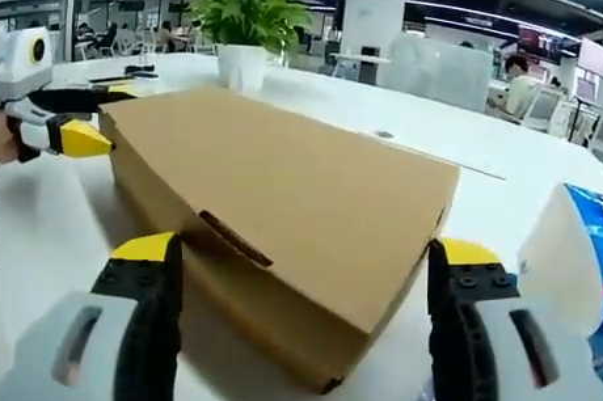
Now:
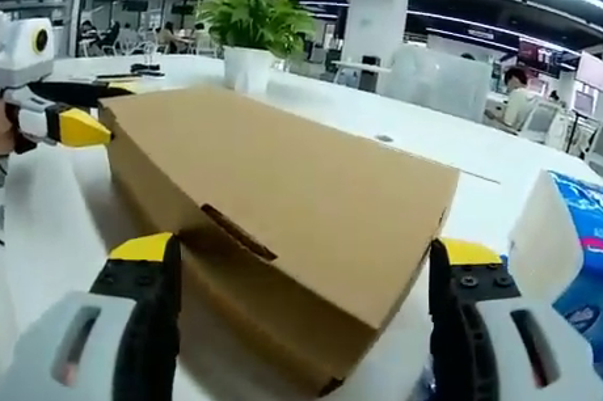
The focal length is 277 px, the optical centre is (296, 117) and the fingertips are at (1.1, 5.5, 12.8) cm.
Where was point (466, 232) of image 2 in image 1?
[468, 235]
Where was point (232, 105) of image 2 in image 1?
[229, 105]
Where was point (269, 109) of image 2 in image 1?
[265, 107]
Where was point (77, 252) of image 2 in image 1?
[80, 255]
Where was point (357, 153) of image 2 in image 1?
[354, 152]
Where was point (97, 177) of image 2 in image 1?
[101, 182]
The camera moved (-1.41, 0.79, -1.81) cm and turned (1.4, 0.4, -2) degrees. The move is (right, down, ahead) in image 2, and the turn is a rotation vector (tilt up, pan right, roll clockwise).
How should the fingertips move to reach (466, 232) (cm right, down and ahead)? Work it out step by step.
Same point in image 1: (468, 235)
Lens distortion: too large to triangulate
Estimated depth ≈ 24.6 cm
Right of the camera ≈ 18.9 cm
Down from the camera ≈ 12.8 cm
Offset = (right, down, depth) - fingertips = (18.9, 12.8, 24.6) - (1.1, 5.5, 12.8) = (17.8, 7.3, 11.8) cm
If I closed now, would that point be between the fingertips? no
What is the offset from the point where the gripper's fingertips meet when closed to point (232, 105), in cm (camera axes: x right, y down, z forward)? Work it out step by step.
Same point in image 1: (229, 105)
Lens distortion: small
Corrected for the turn = (229, 105) rotated by (-1.4, -0.4, 2) degrees = (227, 109)
Shift in x = 227 - 232 = -5 px, too small to triangulate
Estimated depth ≈ 24.6 cm
Right of the camera = (x - centre x) × depth / focal length = (232 - 296) × 24.6 / 277 = -5.7 cm
Down from the camera = (y - centre y) × depth / focal length = (105 - 117) × 24.6 / 277 = -1.1 cm
Offset = (right, down, depth) - fingertips = (-5.7, -1.1, 24.6) - (1.1, 5.5, 12.8) = (-6.8, -6.6, 11.8) cm
If I closed now, would that point be between the fingertips? no
